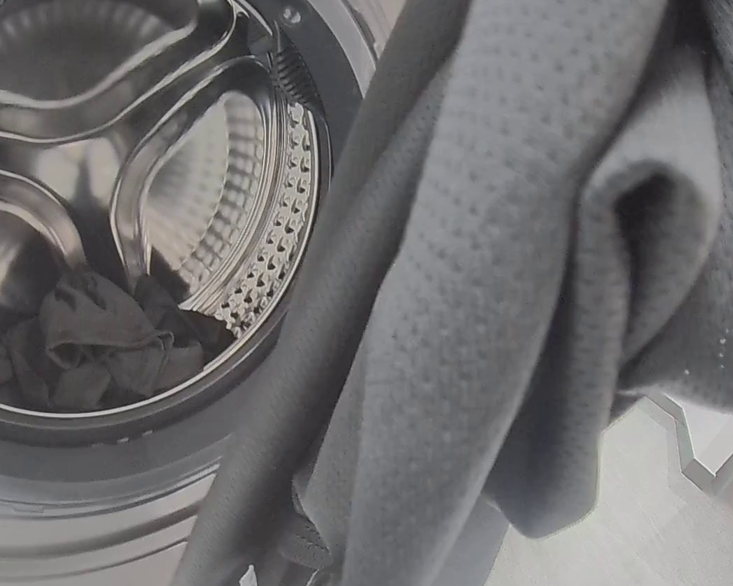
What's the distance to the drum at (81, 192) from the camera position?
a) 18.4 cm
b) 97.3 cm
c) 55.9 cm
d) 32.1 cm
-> d
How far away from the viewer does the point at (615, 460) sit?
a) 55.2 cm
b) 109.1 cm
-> b
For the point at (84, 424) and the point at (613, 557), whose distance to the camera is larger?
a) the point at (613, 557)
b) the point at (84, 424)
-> a
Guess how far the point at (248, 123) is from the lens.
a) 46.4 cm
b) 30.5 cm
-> a
